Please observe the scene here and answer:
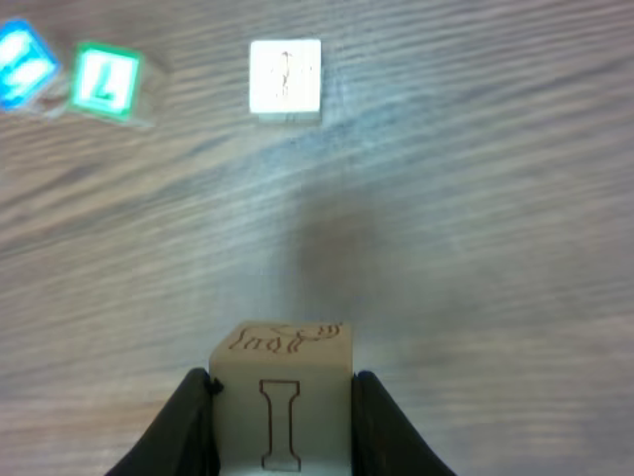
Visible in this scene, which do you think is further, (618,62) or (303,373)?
(618,62)

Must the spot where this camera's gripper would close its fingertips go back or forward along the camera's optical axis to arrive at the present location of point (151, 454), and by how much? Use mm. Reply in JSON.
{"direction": "back", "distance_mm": 36}

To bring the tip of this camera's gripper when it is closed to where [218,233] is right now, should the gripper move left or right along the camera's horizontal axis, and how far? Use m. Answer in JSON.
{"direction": "left", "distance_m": 0.048}

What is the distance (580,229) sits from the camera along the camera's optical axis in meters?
0.217

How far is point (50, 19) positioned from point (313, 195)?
16.7 centimetres

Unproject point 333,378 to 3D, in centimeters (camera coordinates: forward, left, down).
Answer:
(8.1, -0.3, 2.7)

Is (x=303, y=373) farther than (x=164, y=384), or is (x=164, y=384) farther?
(x=164, y=384)

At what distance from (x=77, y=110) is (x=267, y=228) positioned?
0.120 m

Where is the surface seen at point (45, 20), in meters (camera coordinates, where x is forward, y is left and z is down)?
(0.217, 0.143, -0.115)

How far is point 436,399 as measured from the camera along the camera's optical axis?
22.9 centimetres

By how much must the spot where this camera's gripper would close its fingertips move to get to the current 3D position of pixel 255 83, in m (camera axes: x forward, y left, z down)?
(0.092, 0.022, -0.102)

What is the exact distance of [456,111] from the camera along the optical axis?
0.700 feet

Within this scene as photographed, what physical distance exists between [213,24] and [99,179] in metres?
0.101

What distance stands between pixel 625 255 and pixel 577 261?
0.022 meters

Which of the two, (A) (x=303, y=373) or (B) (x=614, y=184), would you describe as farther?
(B) (x=614, y=184)

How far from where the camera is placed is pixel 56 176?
8.88 inches

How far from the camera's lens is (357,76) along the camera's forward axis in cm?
21.4

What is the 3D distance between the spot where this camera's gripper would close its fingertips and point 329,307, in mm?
132

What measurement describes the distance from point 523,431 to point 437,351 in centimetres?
6.2

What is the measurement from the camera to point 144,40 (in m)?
0.216

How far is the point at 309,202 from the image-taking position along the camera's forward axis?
221mm

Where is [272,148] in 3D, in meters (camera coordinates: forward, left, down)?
(0.219, 0.023, -0.046)

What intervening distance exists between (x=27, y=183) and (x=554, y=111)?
276 mm

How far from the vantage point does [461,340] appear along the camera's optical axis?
22.5cm

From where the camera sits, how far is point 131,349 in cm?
23.4
